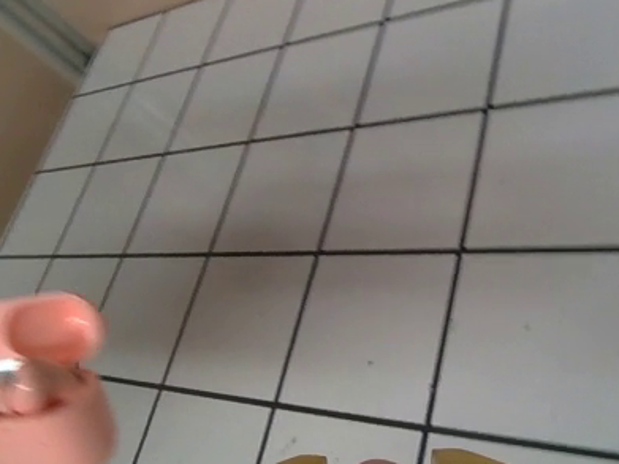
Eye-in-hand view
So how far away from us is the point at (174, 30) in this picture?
Looks like 674 mm.
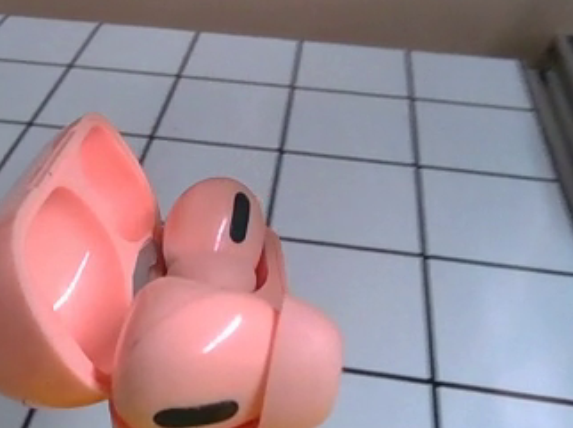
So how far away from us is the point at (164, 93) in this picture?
Looks like 594 mm.
